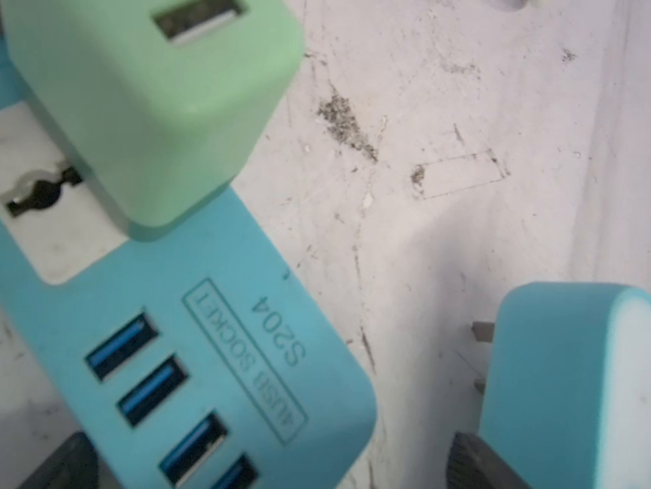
In a mirrored, selfie-style preview of this shot, which way from the green plug at 138,43 is the blue mountain-shaped socket block at 582,400: left or right?
a. right b. left
Answer: b
To close the gap between the blue power strip at 205,297 and the blue mountain-shaped socket block at 582,400 by moving only the blue power strip at 205,297, which way should the arm slide it in the image, left or right?
a. left b. right
Answer: b
Dragging both straight at the camera, does the blue power strip at 205,297 reach it after the green plug at 138,43?
a. no b. yes
Answer: b
If a depth image from this camera shows near things brighter, would the blue power strip at 205,297 appear brighter than the green plug at 138,43?
a. no b. yes
Answer: a
When the green plug at 138,43 is dragged toward the photo's centre, which side of it trails, left or right?
a. right b. left
Answer: b
